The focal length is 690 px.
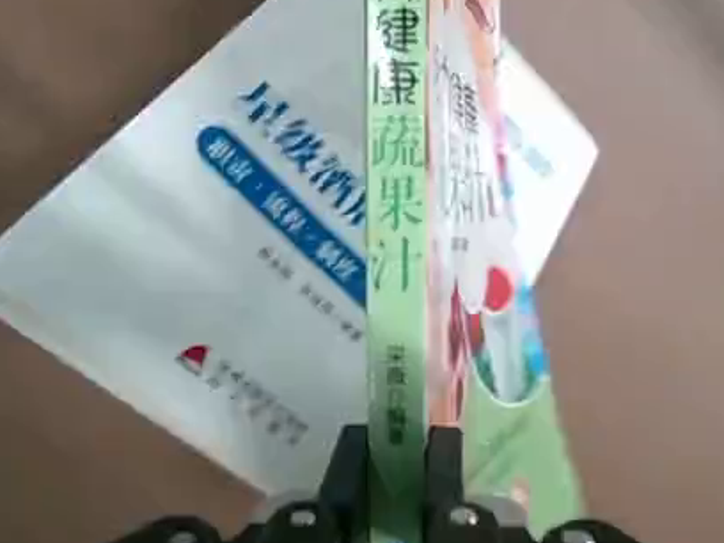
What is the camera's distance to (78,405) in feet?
0.821

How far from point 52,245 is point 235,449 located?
0.280ft

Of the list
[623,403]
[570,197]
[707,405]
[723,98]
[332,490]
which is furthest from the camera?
[723,98]

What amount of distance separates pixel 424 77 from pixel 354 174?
145 mm

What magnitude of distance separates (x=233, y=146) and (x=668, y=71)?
0.411 m

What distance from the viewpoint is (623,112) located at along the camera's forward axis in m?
0.474

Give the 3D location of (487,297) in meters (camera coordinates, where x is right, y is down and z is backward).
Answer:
(0.041, 0.008, -0.224)

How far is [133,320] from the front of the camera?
227 mm

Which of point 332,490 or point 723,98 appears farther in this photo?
point 723,98

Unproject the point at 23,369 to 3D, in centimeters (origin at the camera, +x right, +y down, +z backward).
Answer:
(-11.2, 3.2, -24.4)

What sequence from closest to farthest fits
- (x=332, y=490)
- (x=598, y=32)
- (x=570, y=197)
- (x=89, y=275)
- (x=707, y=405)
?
(x=332, y=490) → (x=89, y=275) → (x=570, y=197) → (x=707, y=405) → (x=598, y=32)

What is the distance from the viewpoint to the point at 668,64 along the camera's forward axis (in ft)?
1.721

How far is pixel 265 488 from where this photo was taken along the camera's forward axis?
23.5 cm

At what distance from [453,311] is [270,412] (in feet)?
0.270

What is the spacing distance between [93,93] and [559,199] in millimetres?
217

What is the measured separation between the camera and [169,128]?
0.247m

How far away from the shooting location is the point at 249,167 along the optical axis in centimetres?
25.8

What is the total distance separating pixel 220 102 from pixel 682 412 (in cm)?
34.8

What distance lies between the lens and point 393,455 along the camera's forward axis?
143mm

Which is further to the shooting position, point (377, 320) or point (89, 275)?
point (89, 275)

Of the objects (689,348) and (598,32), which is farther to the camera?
(598,32)

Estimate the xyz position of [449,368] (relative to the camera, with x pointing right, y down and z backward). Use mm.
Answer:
(23, 25, -180)

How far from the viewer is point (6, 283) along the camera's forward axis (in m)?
0.210
